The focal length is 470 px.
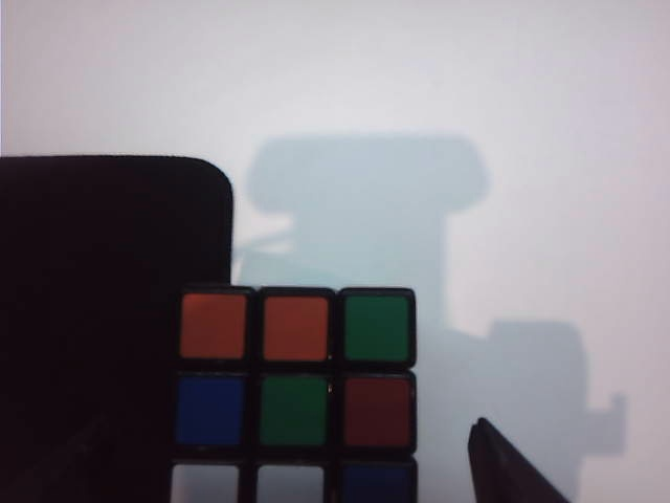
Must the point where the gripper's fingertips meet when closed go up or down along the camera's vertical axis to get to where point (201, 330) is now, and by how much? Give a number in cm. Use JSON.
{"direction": "up", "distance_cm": 1.9}

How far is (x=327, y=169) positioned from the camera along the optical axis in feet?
0.563

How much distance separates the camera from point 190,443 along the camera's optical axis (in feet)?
0.353

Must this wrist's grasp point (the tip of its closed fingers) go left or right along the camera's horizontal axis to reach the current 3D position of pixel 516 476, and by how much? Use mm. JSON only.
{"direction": "right", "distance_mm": 38}

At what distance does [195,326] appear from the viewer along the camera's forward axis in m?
0.110

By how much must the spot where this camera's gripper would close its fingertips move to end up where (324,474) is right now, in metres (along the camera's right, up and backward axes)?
(0.005, -0.013, -0.011)

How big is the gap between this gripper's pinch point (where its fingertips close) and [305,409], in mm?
12

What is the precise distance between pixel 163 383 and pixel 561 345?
137 millimetres

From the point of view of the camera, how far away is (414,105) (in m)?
0.173

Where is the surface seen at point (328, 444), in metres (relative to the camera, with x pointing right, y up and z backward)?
(-0.003, -0.044, -0.107)

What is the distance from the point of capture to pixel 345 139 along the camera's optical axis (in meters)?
0.172

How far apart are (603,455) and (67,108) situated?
0.224 meters

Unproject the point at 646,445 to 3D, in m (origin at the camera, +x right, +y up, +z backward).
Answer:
(0.104, -0.067, -0.162)

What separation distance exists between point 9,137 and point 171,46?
6.7 centimetres

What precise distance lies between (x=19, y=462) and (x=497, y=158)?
19.5 centimetres

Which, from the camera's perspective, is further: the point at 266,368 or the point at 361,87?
the point at 361,87

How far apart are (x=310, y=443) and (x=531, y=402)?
0.301ft

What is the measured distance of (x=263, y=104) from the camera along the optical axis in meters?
0.174

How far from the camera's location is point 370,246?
16.9 centimetres

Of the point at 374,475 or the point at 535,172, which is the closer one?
the point at 374,475

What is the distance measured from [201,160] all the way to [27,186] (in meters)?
0.062

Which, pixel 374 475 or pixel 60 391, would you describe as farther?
pixel 60 391

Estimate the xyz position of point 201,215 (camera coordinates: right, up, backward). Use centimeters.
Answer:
(-4.9, 1.2, -16.8)

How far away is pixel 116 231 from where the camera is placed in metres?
0.167

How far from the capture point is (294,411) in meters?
0.108
